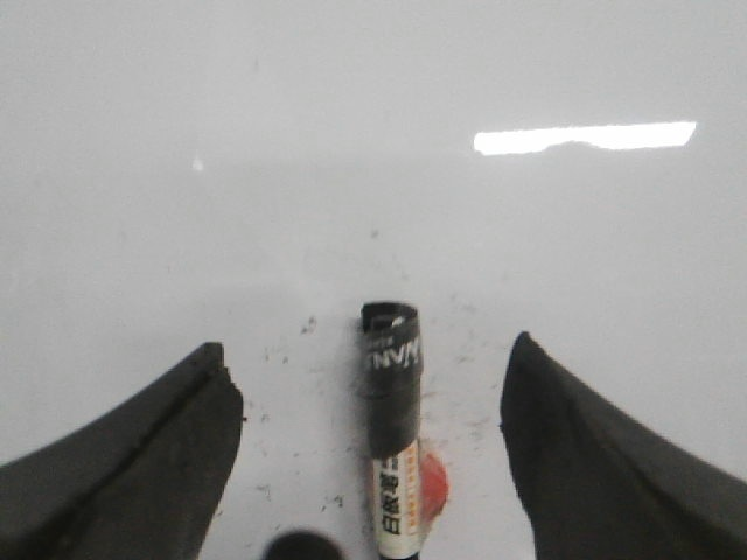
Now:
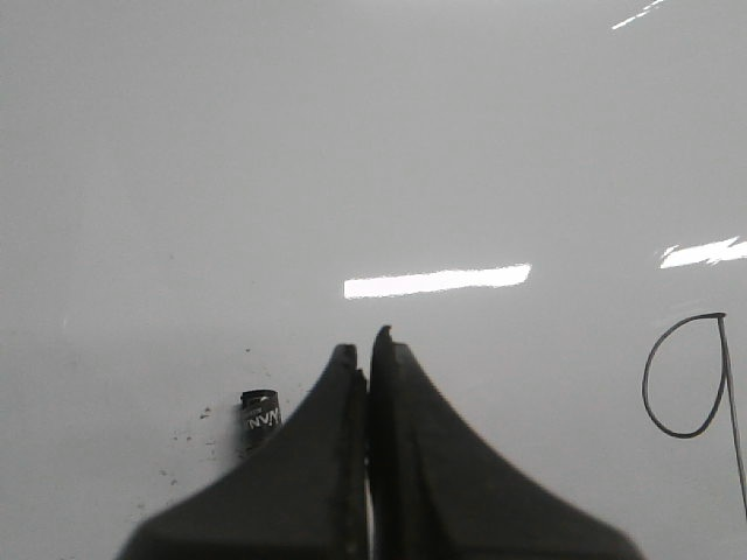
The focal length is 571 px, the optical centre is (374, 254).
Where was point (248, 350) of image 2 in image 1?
[373, 237]
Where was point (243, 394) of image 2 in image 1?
[365, 307]
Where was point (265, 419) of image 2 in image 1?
[398, 356]
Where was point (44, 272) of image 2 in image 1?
[70, 97]
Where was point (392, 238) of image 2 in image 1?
[642, 48]
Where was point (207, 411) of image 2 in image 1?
[311, 323]
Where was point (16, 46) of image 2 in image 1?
out of view
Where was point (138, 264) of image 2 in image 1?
[204, 87]
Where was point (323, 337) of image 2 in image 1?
[498, 224]
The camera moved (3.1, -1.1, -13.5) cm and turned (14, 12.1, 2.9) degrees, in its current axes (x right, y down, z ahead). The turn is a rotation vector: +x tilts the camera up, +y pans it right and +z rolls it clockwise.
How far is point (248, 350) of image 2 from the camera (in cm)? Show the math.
In image 1: (373, 237)
Lens distortion: small
Corrected for the turn = (373, 237) rotated by (-14, -12.1, -2.9) degrees = (251, 383)
Shift in y = 383 - 350 = 33 px
Pixels from centre = 383 - 254 = 129 px
Depth = (focal length · move down - pixels from centre · move ahead) / shift = (571 · (-1.1) - 129 · (-13.5)) / 33 = (-628.1 - (-1741.5)) / 33 = 1113.4 / 33 = 33.7 cm
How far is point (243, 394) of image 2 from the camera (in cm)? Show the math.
In image 1: (365, 307)
Lens distortion: small
Corrected for the turn = (365, 307) rotated by (-14, -12.1, -2.9) degrees = (244, 462)
Shift in y = 462 - 394 = 68 px
Pixels from centre = 462 - 254 = 208 px
Depth = (focal length · move down - pixels from centre · move ahead) / shift = (571 · (-1.1) - 208 · (-13.5)) / 68 = (-628.1 - (-2808)) / 68 = 2179.9 / 68 = 32.1 cm
